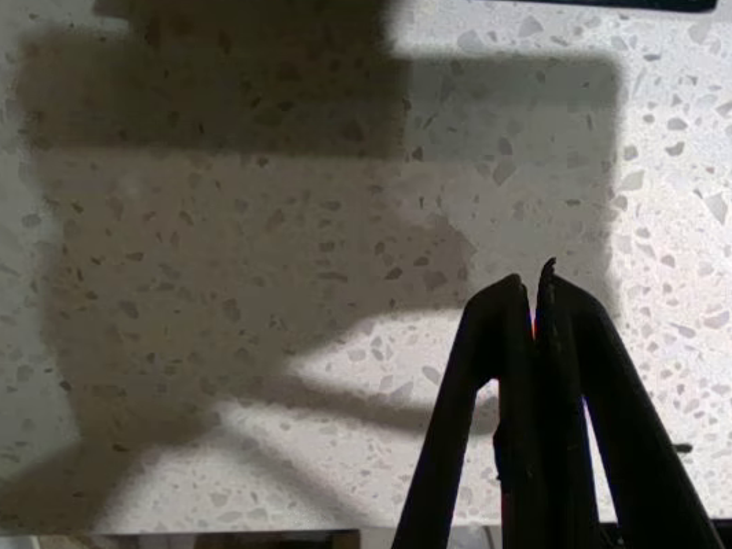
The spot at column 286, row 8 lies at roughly 0.167 metres from the camera.
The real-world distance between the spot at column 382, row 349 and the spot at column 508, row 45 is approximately 0.072 metres.
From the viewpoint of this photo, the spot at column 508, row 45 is 0.169 metres away.
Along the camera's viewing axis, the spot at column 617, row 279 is 0.193 metres out.
